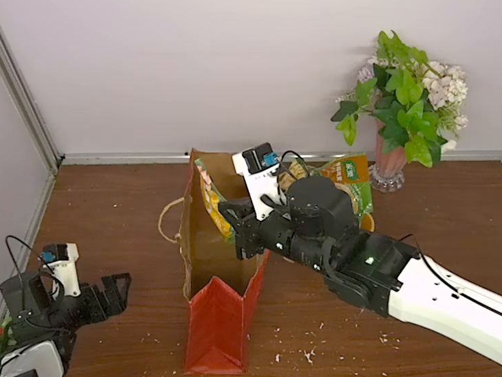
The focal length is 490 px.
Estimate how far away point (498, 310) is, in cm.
48.2
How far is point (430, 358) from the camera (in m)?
0.916
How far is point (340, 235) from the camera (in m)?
0.549
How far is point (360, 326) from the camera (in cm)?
95.3
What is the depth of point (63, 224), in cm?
112.7
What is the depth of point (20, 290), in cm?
69.6
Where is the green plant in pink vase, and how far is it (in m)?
(413, 99), 0.903 m
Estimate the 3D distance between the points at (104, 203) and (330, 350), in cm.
61.3
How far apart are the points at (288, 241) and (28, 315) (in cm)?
39.1
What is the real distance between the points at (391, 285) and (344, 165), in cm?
57.3
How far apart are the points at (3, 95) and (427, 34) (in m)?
0.904
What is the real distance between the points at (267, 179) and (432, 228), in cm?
62.5
